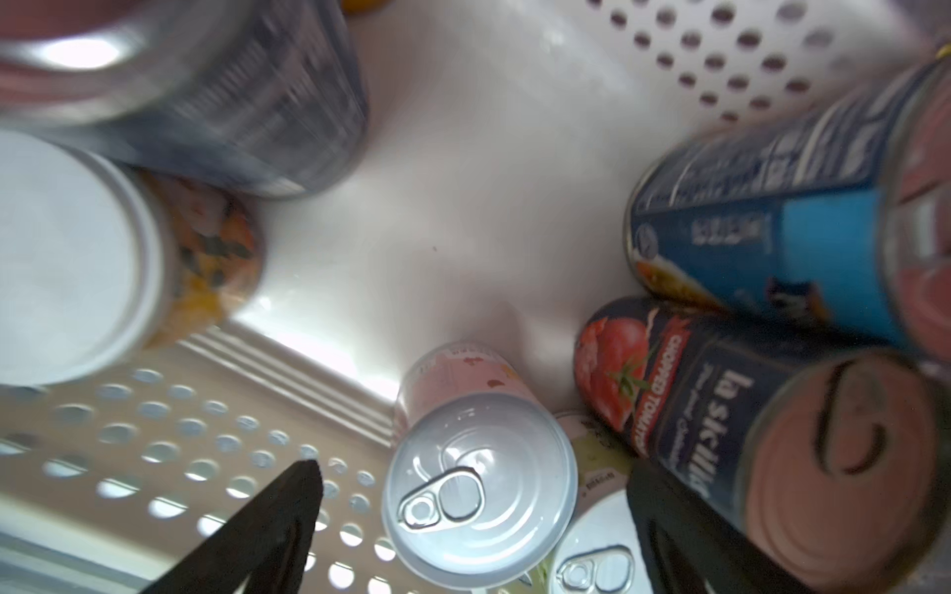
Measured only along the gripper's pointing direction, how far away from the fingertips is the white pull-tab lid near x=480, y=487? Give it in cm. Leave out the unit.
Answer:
1.6
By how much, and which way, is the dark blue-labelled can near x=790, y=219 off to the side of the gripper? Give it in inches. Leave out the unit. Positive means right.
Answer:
+3.9
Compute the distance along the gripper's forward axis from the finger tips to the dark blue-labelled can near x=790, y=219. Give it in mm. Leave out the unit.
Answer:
39
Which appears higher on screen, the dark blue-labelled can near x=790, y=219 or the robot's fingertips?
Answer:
The dark blue-labelled can near x=790, y=219.
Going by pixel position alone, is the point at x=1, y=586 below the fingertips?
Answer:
Yes.
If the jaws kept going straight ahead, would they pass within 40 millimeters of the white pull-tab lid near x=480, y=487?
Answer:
Yes.
